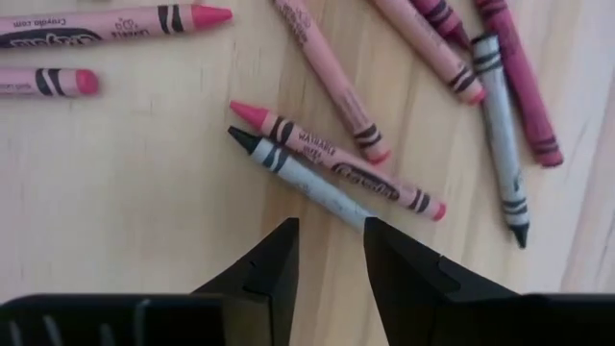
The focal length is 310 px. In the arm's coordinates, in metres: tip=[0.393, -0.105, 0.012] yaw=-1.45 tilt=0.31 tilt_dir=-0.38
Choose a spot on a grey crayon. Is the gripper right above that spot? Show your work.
Grey crayon: at (303, 178)
Spot straight below the gripper: (328, 218)
Error right in the picture ≈ -0.011 m
Error up in the picture ≈ 0.017 m
Picture right, in the arm's axes = (cos(yaw), sin(yaw)) = (cos(-1.45), sin(-1.45)) = (0.121, -0.993)
Picture up, in the arm's axes = (-sin(yaw), cos(yaw)) = (0.993, 0.121)
Move = error right · picture right + error up · picture up = -0.011 · (0.121, -0.993) + 0.017 · (0.993, 0.121) = (0.016, 0.013) m
Target = tip + move = (0.393, -0.105) + (0.016, 0.013) = (0.409, -0.092) m
Length of the move = √(0.016² + 0.013²) = 0.021 m
Lined up (within 0.02 m)? 0.021 ≥ 0.02, so no
